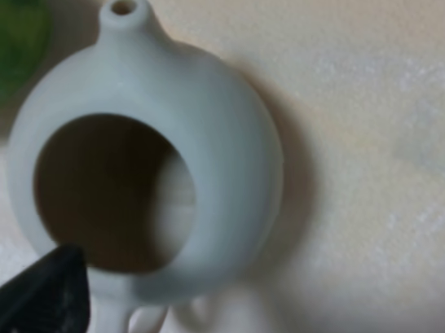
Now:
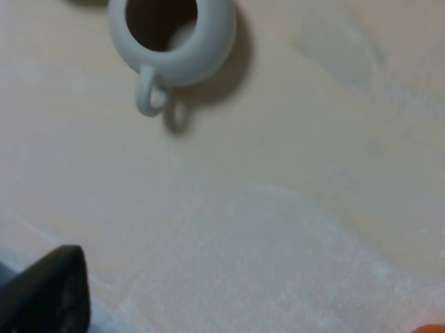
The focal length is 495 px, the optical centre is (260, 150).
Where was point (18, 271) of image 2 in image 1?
out of view
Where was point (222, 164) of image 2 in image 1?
out of view
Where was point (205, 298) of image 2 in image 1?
out of view
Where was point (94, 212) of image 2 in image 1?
out of view
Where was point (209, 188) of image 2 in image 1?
out of view
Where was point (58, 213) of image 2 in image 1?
out of view
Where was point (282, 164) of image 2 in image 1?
out of view
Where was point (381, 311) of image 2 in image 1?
out of view
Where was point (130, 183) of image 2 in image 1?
out of view
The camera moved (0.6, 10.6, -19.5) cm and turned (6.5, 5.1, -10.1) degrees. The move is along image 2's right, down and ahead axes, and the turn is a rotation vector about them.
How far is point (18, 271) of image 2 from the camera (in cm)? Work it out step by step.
Same point in image 1: out of view, so can't triangulate
Depth ≈ 40.7 cm
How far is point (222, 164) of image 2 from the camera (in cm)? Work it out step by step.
Same point in image 1: out of view, so can't triangulate
Depth ≈ 38.4 cm
